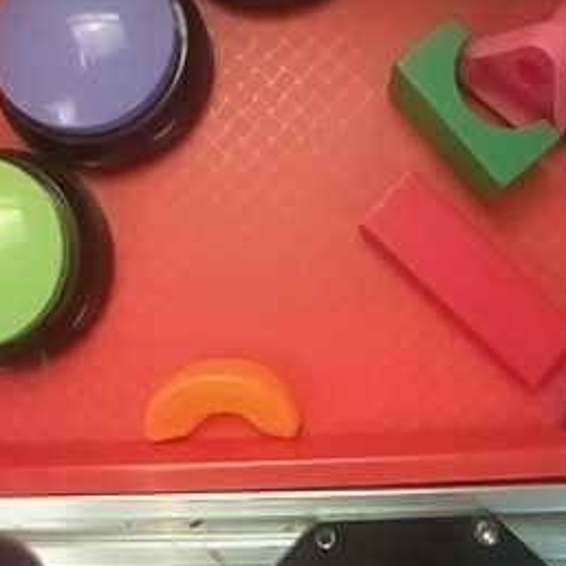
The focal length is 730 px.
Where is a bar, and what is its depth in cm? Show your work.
Location: (465, 278)
Edge pixels: (383, 196), (558, 364)
Size in pixels = √((558 - 383)² + (364 - 196)²) = 243 px
Physical size ≈ 9.4 cm
Depth = focal length · physical size / size in pixels = 730 · 9.4 / 243 = 28.2 cm
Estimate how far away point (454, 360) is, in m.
0.293
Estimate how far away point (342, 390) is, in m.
0.292
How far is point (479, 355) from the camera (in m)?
0.293
